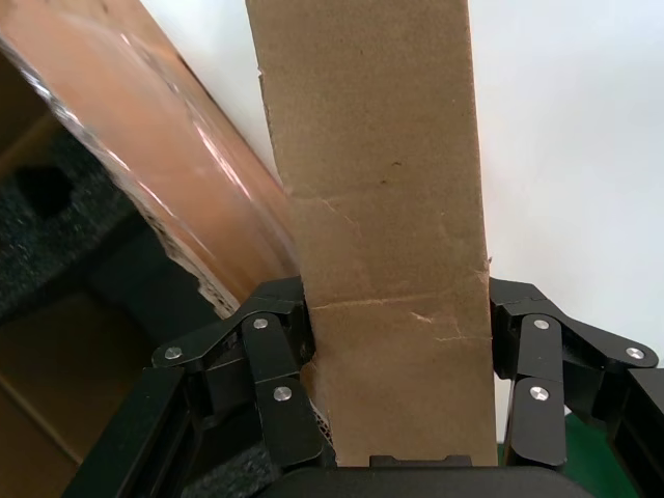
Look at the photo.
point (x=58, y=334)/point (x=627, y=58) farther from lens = point (x=58, y=334)
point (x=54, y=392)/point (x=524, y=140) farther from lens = point (x=54, y=392)
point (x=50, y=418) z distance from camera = 0.436m
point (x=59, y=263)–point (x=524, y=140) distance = 0.421m
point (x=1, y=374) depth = 0.423m
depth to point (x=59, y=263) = 0.413m
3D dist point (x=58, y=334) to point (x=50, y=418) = 0.081m
